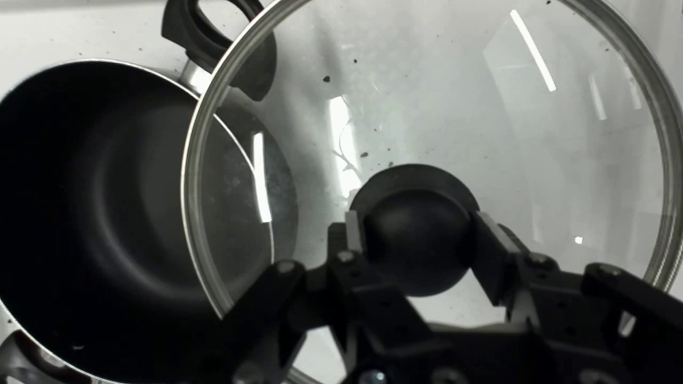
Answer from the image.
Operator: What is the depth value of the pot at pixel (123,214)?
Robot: It's about 39.9 cm away.
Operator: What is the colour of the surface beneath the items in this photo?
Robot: White or light grey
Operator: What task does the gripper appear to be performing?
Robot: Moving a pot lid by its knob
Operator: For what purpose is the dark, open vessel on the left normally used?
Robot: Cooking food
